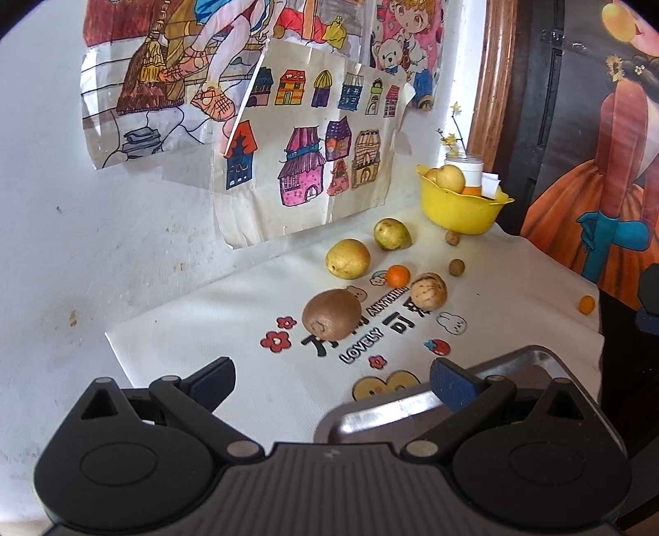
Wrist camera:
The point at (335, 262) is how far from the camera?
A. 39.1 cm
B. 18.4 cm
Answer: A. 39.1 cm
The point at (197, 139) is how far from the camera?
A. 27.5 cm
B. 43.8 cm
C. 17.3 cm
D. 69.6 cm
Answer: A. 27.5 cm
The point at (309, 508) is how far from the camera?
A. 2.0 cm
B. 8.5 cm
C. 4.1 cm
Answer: C. 4.1 cm
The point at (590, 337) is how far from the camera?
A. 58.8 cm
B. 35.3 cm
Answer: B. 35.3 cm
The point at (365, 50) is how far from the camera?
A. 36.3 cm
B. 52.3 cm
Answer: A. 36.3 cm
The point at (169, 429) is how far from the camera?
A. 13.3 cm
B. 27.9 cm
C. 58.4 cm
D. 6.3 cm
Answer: D. 6.3 cm
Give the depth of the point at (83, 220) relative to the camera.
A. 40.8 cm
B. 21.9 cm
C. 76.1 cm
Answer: B. 21.9 cm
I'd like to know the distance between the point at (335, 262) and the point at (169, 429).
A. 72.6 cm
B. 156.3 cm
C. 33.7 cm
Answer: C. 33.7 cm
